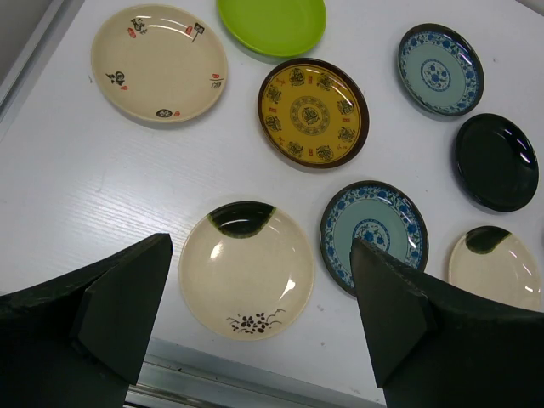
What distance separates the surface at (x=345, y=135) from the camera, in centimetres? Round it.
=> Roughly 44cm.
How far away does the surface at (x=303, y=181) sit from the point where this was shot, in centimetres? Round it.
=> 42cm from the camera.
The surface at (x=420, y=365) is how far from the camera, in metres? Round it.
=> Estimated at 0.08m.
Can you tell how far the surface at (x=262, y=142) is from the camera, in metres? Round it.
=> Approximately 0.41m.
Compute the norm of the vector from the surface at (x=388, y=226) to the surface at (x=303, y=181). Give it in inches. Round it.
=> Looks like 5in.
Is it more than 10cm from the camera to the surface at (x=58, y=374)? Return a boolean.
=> false
